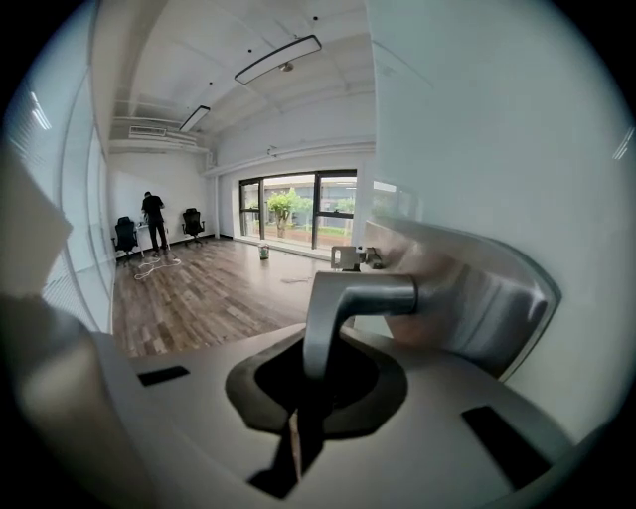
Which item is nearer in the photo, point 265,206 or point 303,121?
point 303,121

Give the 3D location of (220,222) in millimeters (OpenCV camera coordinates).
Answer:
(-3462, -1084, 4650)

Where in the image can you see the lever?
(348, 299)

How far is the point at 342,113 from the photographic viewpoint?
6.637ft

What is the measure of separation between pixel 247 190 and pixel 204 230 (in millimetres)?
1912

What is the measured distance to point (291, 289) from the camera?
2.03 metres

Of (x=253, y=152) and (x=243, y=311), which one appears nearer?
(x=243, y=311)

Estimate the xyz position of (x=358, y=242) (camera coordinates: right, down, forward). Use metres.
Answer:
(0.744, -0.208, 2.777)

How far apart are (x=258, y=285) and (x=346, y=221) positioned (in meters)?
2.06

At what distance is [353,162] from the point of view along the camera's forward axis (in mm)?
2403

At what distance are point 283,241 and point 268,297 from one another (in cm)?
243.2

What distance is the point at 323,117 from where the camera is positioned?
7.193 ft

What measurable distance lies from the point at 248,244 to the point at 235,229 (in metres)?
0.91

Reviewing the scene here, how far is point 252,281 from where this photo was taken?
7.082ft

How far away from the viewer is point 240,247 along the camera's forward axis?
3840 millimetres

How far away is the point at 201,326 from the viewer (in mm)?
1188

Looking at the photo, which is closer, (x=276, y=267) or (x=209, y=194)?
(x=276, y=267)

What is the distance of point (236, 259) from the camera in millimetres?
2934
